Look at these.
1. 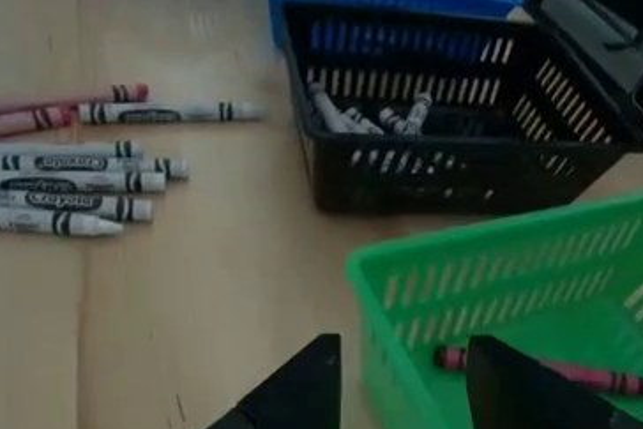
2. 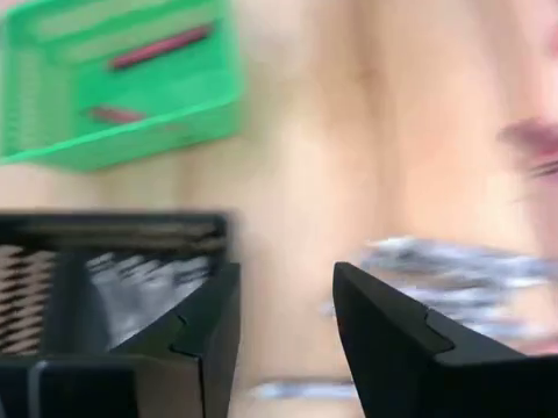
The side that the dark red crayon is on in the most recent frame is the left.
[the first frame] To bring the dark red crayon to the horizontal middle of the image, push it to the left.
